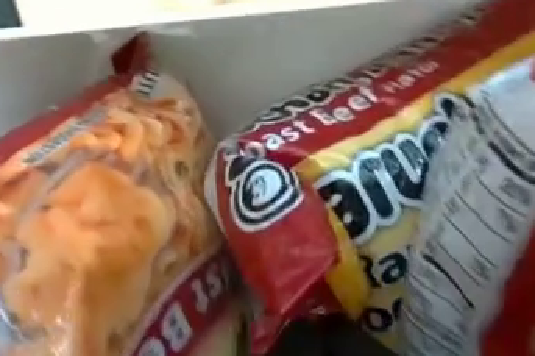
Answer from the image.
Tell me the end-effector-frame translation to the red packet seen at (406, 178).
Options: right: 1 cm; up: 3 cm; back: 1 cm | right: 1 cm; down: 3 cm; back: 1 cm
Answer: right: 1 cm; up: 3 cm; back: 1 cm
